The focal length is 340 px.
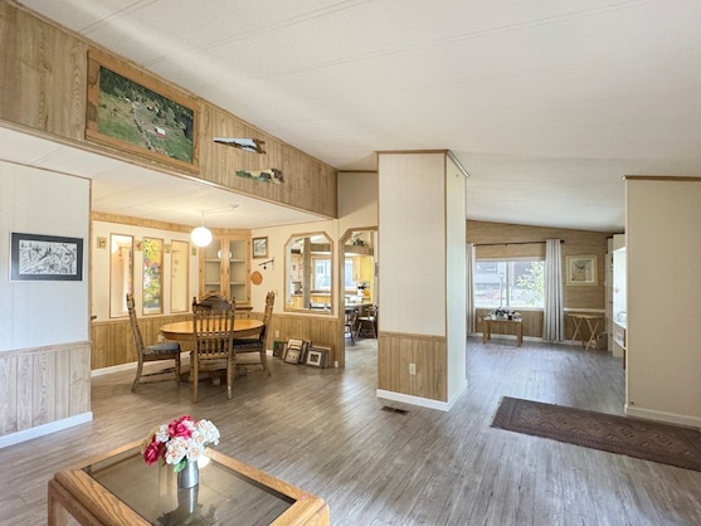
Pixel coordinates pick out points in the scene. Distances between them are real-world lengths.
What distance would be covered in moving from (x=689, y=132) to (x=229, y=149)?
12.4ft

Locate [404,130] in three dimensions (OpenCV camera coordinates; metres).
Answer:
(0.51, -1.29, 3.42)

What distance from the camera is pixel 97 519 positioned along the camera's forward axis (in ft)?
4.31

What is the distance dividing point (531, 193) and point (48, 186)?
583cm

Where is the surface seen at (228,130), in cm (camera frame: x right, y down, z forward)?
(-123, -132, 341)

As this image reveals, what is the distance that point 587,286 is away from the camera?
7978 mm

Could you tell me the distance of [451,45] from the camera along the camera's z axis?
2033 mm

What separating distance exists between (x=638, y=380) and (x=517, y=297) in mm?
5135

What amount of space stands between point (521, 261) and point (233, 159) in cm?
750

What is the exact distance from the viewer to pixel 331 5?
1.83 m

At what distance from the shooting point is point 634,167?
3588 millimetres

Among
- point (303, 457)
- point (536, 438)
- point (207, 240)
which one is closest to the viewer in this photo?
point (303, 457)

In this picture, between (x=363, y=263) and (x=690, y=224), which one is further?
(x=363, y=263)

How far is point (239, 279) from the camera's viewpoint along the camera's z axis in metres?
6.73

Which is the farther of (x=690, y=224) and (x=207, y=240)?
(x=207, y=240)

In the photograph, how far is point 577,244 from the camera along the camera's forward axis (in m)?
8.11

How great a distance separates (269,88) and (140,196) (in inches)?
85.2

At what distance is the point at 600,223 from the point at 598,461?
5647 millimetres

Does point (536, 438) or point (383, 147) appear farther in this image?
point (383, 147)

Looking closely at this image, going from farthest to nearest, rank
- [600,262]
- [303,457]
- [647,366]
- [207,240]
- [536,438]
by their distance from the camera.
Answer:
[600,262], [207,240], [647,366], [536,438], [303,457]

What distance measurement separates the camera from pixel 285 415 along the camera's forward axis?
3479mm

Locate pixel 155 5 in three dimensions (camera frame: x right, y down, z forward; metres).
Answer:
(-1.10, -1.45, 1.92)

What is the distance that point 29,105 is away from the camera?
2.03 m
